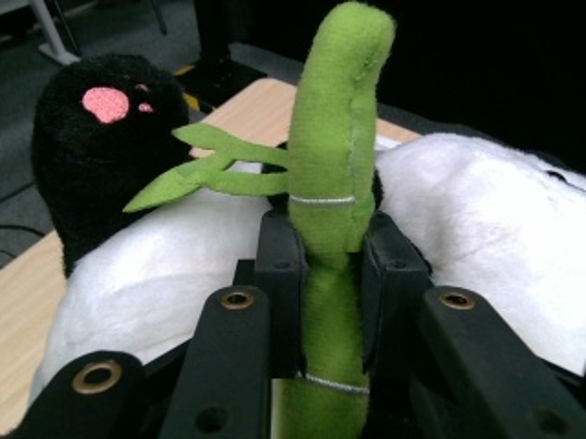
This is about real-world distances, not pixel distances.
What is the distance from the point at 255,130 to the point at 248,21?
1212 millimetres

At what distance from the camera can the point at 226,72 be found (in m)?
1.71

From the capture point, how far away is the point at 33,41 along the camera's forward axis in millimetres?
1915

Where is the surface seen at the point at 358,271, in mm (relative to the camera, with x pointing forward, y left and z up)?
(91, -15, -12)

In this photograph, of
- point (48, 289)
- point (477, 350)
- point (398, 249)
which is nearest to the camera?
point (477, 350)

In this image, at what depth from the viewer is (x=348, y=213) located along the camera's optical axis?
8.7cm

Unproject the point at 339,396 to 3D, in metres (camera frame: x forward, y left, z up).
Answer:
(0.086, -0.010, -0.039)

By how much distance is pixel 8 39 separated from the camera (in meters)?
1.88

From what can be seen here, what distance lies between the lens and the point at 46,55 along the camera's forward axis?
181.2 cm

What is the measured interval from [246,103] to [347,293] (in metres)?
0.49

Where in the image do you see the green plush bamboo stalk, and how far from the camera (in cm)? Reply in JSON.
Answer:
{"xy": [332, 138], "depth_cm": 8.3}

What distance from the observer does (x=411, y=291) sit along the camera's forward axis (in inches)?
2.96

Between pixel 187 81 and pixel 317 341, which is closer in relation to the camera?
pixel 317 341

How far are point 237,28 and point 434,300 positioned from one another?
1.70m

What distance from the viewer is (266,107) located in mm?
531

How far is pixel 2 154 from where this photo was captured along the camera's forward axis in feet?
4.53

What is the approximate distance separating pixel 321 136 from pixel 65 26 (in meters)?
2.21

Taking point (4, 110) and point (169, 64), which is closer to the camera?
point (4, 110)
